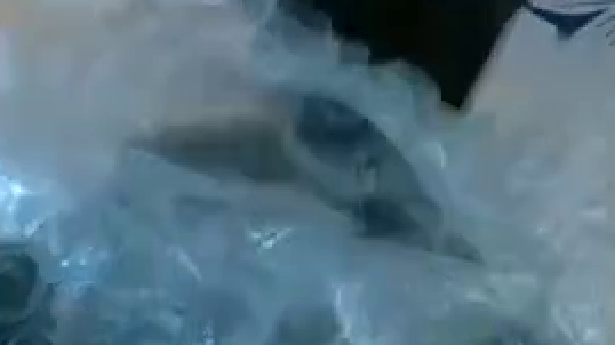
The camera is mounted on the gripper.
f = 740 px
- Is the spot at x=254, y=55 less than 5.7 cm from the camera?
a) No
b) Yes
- a
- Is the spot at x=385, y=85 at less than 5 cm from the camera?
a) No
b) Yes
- a
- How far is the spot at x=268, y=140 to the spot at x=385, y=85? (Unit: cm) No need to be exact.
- 2 cm
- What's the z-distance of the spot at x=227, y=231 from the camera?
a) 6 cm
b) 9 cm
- b
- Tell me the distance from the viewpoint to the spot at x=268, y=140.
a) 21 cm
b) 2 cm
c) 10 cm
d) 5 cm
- c
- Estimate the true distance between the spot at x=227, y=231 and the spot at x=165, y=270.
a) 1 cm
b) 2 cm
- a
